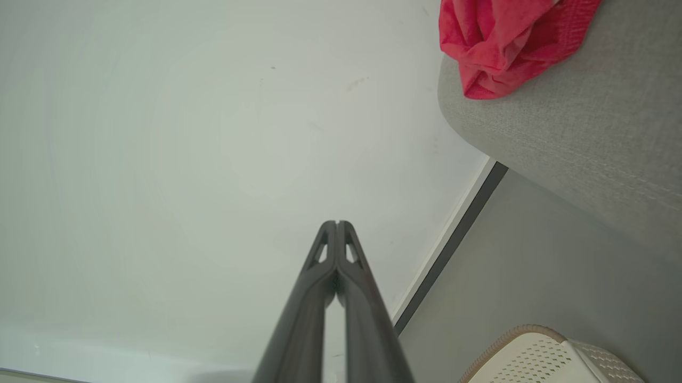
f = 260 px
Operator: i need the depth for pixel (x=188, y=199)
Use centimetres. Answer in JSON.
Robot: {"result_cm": 62.5}
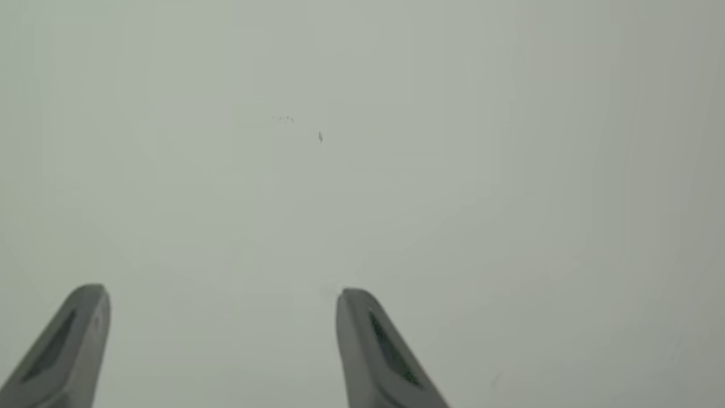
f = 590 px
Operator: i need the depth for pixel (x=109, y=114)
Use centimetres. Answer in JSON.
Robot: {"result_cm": 53.4}
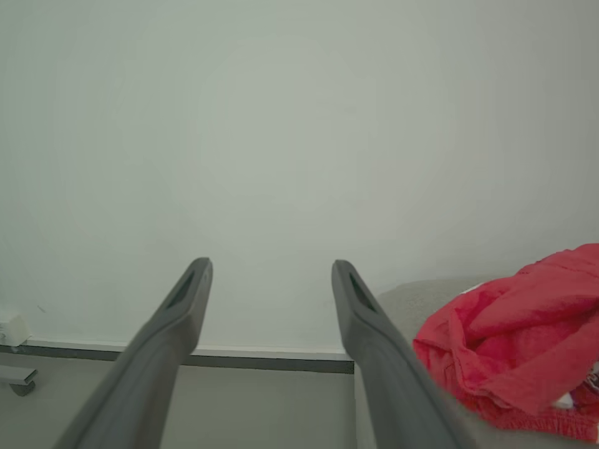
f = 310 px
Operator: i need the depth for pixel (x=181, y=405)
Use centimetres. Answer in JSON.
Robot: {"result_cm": 66.9}
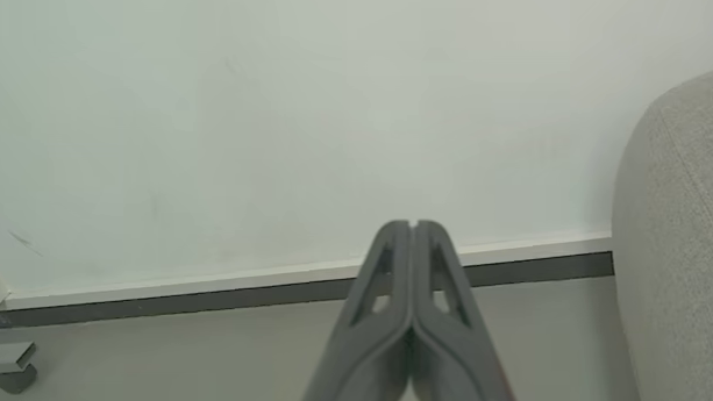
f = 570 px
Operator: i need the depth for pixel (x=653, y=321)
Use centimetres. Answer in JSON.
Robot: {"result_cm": 35.5}
